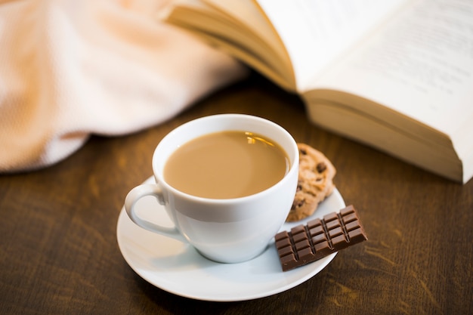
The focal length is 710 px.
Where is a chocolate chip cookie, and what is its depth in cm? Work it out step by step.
Position in the image: (311, 182)
Edges: (302, 218), (319, 151)
Apparent size = √((319 - 302)² + (218 - 151)²) = 69 px
Actual size ≈ 4.8 cm
Distance = focal length · actual size / apparent size = 710 · 4.8 / 69 = 49.4 cm
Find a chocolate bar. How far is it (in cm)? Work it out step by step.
Position in the image: (319, 238)
Edges: (278, 254), (360, 222)
Apparent size = √((360 - 278)² + (254 - 222)²) = 88 px
Actual size ≈ 5.6 cm
Distance = focal length · actual size / apparent size = 710 · 5.6 / 88 = 45.2 cm
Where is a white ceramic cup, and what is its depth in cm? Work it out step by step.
Position in the image: (220, 215)
Edges: (131, 217), (297, 179)
Apparent size = √((297 - 131)² + (217 - 179)²) = 170 px
Actual size ≈ 10.5 cm
Distance = focal length · actual size / apparent size = 710 · 10.5 / 170 = 43.9 cm
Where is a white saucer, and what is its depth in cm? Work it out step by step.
Position in the image: (202, 270)
Edges: (123, 254), (323, 268)
Apparent size = √((323 - 123)² + (268 - 254)²) = 200 px
Actual size ≈ 12.7 cm
Distance = focal length · actual size / apparent size = 710 · 12.7 / 200 = 45.1 cm
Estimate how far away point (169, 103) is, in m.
0.634
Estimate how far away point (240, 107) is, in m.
0.645
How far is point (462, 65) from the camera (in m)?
0.565
